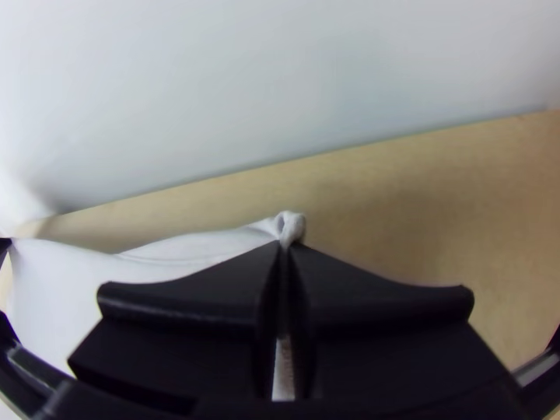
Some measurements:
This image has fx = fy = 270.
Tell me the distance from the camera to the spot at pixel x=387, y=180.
19.3 cm
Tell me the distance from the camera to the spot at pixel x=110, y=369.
2.9 cm
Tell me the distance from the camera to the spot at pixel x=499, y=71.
17.8 cm
